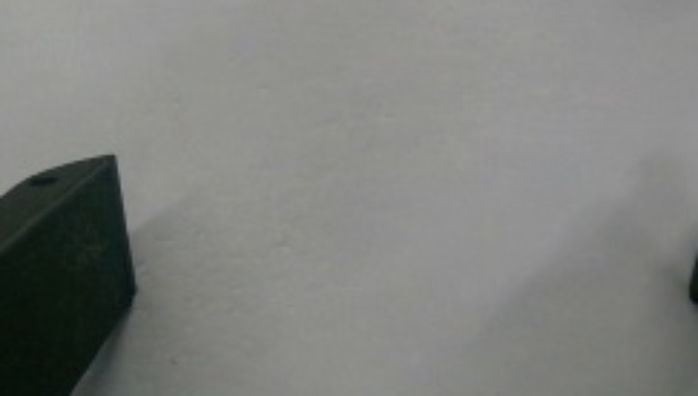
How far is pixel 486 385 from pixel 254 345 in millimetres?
36

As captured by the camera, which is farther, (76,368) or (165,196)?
(165,196)

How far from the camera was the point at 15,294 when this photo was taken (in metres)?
0.07

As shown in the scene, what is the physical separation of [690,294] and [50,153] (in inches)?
4.25

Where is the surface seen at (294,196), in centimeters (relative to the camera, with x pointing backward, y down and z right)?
(-10.6, 0.0, -0.9)

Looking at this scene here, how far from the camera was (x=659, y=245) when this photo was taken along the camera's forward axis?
0.336 ft

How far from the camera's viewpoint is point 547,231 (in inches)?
4.06

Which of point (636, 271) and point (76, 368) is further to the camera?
point (636, 271)

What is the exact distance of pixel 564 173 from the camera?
108mm

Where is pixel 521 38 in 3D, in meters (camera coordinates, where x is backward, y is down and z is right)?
(-0.120, -0.031, 0.034)

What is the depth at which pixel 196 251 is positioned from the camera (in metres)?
0.10

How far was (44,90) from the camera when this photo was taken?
0.379 feet

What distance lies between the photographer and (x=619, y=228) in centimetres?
10.4

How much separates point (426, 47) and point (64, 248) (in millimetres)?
74

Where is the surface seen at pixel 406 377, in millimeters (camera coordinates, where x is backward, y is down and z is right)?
(-93, 27, 9)

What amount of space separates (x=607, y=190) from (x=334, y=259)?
4.9 centimetres

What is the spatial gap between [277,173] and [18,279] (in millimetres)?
48

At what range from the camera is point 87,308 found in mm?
80

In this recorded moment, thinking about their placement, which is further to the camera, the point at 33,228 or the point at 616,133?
the point at 616,133

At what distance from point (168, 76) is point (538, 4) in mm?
73

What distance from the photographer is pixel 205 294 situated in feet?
0.33
